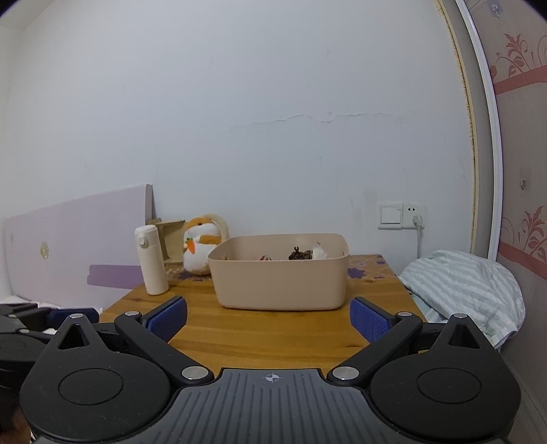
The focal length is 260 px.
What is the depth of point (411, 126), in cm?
68.7
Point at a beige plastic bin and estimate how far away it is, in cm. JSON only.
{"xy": [248, 282], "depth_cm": 50.0}
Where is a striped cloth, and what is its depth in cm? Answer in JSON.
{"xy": [453, 282], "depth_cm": 50.0}
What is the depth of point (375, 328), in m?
0.102
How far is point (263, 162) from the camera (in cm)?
79.6
